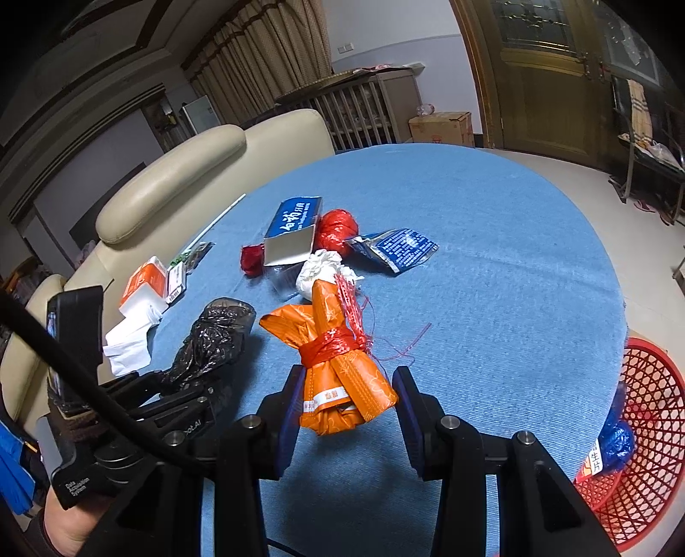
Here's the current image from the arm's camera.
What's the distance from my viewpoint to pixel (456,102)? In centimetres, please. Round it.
171
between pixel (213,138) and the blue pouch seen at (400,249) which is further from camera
pixel (213,138)
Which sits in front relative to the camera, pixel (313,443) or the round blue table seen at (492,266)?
pixel (313,443)
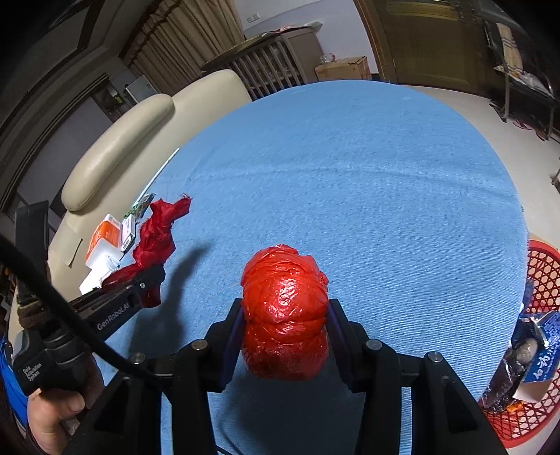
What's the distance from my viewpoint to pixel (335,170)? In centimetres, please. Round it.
25
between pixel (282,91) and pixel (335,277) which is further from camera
pixel (282,91)
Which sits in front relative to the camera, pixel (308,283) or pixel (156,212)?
pixel (308,283)
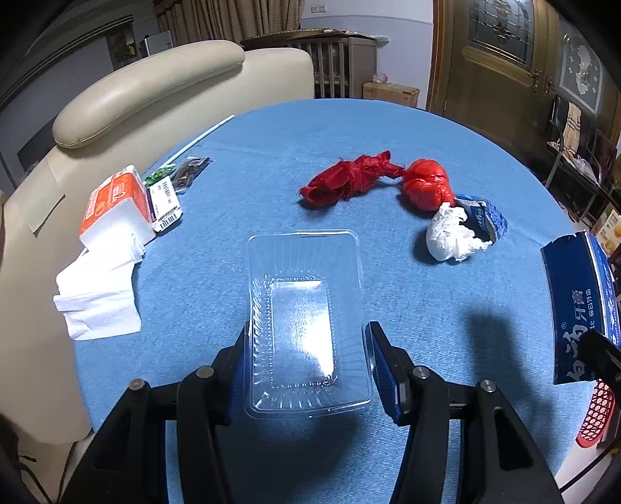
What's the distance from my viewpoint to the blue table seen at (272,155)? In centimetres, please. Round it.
35
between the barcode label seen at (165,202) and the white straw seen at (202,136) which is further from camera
white straw
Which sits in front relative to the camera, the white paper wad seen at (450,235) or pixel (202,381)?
pixel (202,381)
